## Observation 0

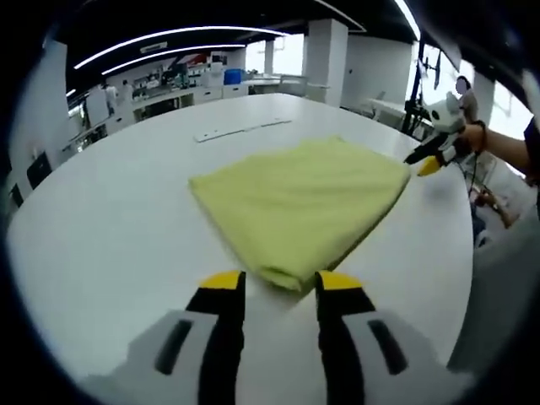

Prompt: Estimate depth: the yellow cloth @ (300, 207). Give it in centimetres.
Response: 21.7cm

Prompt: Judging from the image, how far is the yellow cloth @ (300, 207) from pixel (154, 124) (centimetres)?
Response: 71.5cm

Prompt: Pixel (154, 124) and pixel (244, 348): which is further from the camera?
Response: pixel (154, 124)

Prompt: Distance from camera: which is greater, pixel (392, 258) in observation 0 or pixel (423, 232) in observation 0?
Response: pixel (423, 232) in observation 0

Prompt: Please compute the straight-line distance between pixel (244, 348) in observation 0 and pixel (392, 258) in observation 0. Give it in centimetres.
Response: 17.3cm

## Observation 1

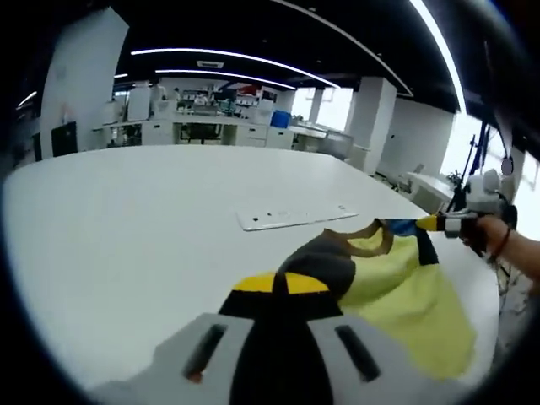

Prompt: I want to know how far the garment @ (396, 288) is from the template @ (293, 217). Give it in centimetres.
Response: 23.5cm

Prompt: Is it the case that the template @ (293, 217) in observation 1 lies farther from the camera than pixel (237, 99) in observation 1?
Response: no

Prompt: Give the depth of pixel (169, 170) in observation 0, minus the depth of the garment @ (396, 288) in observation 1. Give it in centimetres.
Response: 10.4cm

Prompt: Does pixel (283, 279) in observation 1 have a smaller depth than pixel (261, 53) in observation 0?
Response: yes

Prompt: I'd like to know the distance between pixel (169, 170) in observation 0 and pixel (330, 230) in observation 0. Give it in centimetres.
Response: 28.7cm

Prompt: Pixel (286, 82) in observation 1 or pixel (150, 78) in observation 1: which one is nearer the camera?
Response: pixel (150, 78) in observation 1

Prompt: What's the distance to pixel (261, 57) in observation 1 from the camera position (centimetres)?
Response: 356.7cm

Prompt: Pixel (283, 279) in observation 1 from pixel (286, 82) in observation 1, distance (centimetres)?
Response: 711.6cm

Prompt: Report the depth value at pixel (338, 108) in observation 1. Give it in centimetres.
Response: 489.5cm

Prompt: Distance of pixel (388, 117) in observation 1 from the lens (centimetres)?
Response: 346.2cm

